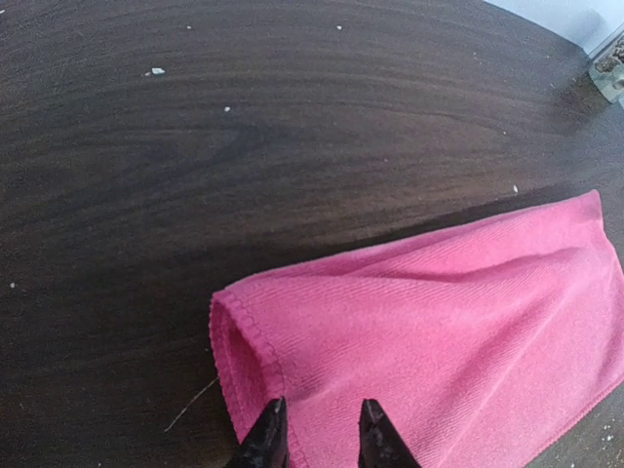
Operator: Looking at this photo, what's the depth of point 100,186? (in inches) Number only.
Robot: 5.2
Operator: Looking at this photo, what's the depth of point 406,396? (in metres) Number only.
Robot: 0.120
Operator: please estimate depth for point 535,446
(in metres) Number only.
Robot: 0.133
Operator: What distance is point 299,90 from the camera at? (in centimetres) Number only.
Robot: 18.1
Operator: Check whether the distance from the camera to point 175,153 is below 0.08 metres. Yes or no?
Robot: no
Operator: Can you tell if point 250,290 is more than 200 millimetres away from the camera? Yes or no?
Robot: no
